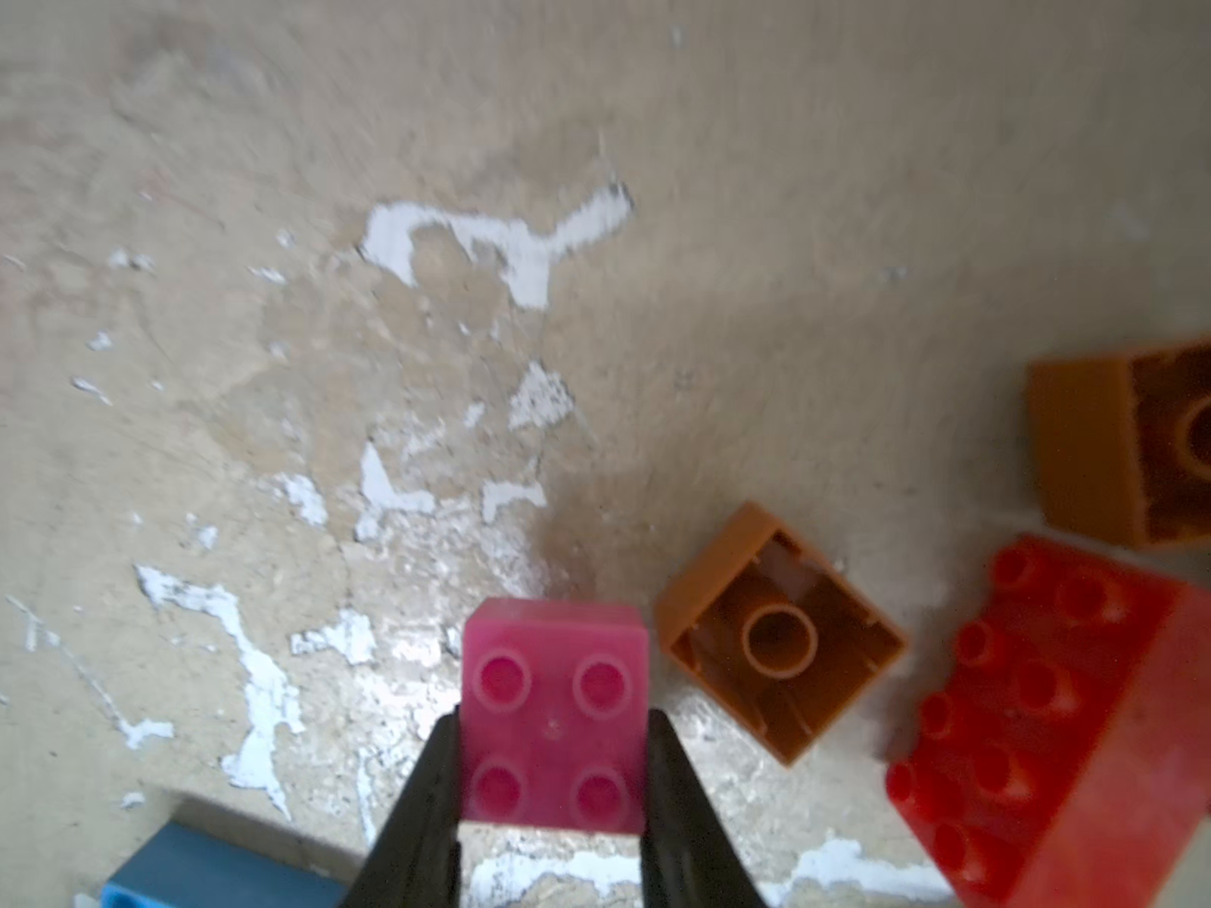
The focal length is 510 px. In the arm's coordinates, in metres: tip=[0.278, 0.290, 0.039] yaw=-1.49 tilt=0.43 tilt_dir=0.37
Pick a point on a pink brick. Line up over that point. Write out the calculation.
Pink brick: pixel (554, 667)
Where the gripper would land: (545, 742)
Gap right in the picture ≈ 0.003 m
Gap up in the picture ≈ 0.018 m
Picture right, in the arm's axes = (cos(yaw), sin(yaw)) = (cos(-1.49), sin(-1.49)) = (0.081, -0.997)
Picture up, in the arm's axes = (-sin(yaw), cos(yaw)) = (0.997, 0.081)
Move = gap right * picture right + gap up * picture up = 0.003 * (0.081, -0.997) + 0.018 * (0.997, 0.081) = (0.018, -0.002) m
New position = tip + move = (0.278, 0.290) + (0.018, -0.002) = (0.296, 0.288) m
Distance to move = sqrt(0.018^2 + (-0.002)^2) = 0.018 m
Lined up before the move (within 0.02 m)? 0.018 < 0.02, so yes
